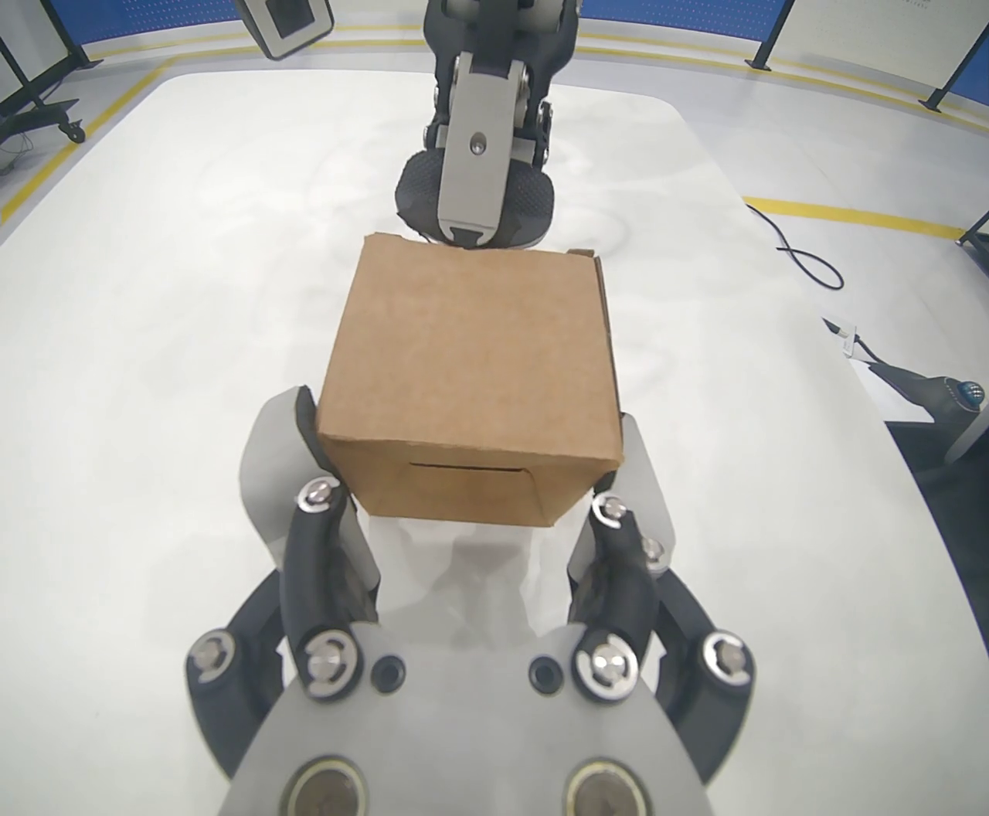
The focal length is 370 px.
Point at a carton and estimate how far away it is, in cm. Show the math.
Pixel: (471, 365)
Opposite edges: (327, 369), (617, 398)
Size in the image = √((617 − 327)² + (398 − 369)²) = 291 px
Actual size ≈ 7.8 cm
Depth = focal length × actual size ÷ size in the image = 370 × 7.8 ÷ 291 = 9.9 cm
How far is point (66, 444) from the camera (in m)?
0.167
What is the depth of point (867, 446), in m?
0.192
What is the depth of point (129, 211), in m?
0.257
